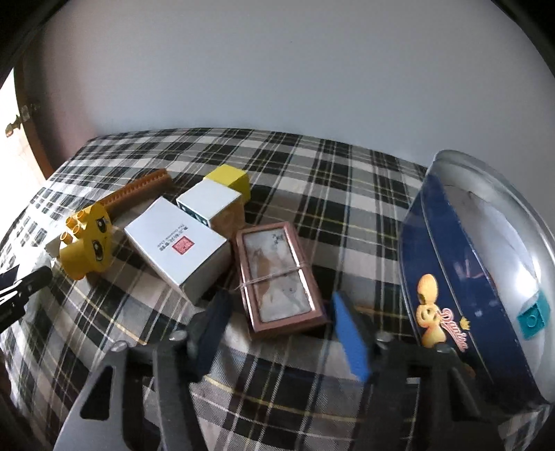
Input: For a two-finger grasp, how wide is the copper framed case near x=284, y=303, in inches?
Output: The copper framed case near x=284, y=303 measures 1.6 in across.
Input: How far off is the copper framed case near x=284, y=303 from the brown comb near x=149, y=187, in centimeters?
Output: The segment joining the brown comb near x=149, y=187 and the copper framed case near x=284, y=303 has a length of 16.7 cm.
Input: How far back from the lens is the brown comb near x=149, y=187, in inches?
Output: The range from the camera to the brown comb near x=149, y=187 is 6.9 in.
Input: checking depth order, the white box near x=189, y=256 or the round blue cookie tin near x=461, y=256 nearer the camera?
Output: From the camera's viewpoint, the closer of the white box near x=189, y=256 and the round blue cookie tin near x=461, y=256 is the round blue cookie tin.
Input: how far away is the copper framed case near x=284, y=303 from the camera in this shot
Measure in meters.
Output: Measured from the camera, the copper framed case near x=284, y=303 is 0.109 m away.
